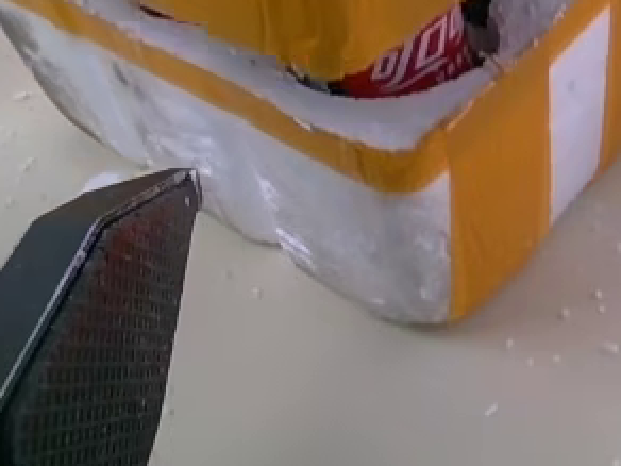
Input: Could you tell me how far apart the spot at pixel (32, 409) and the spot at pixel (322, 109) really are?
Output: 164 millimetres
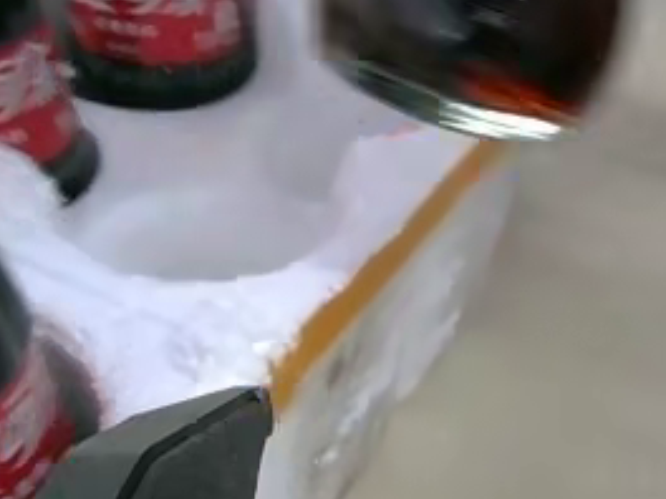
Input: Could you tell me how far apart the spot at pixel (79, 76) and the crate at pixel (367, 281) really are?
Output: 136 millimetres
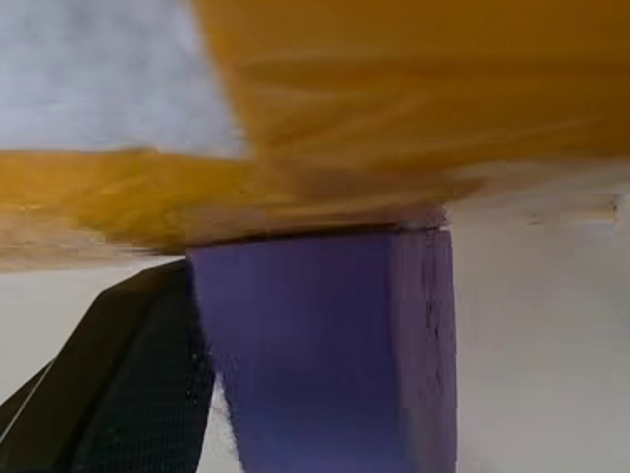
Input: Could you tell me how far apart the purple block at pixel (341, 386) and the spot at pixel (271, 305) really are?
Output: 11 millimetres
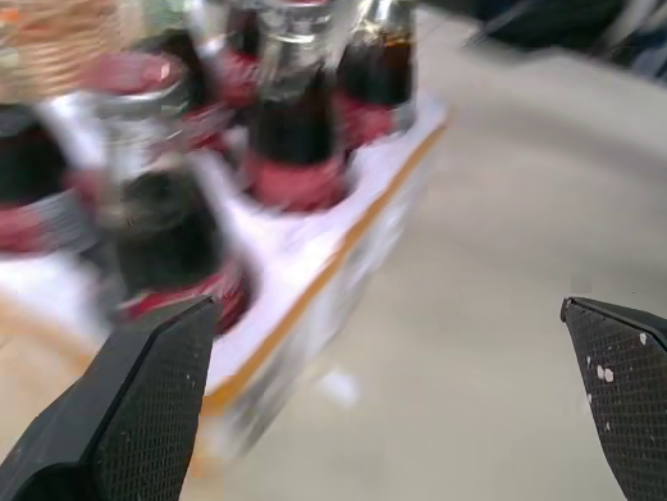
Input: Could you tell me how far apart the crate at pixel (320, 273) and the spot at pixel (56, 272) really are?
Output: 102 millimetres
